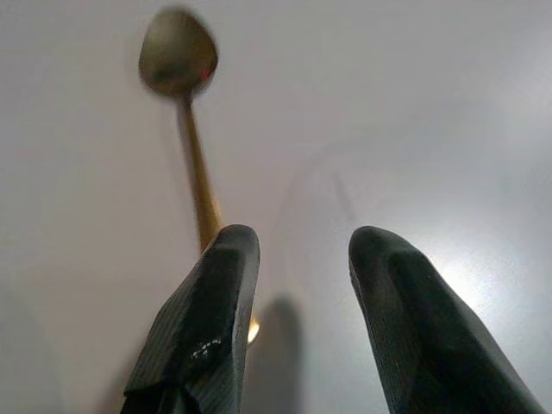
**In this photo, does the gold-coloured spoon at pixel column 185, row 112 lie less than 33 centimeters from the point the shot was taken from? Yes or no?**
yes

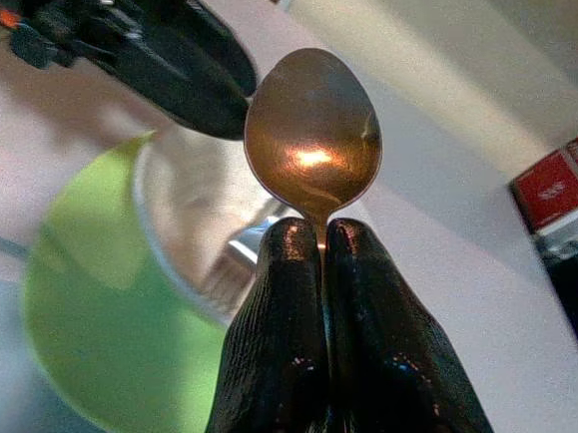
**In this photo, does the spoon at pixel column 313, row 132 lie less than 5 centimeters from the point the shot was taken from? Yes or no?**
no

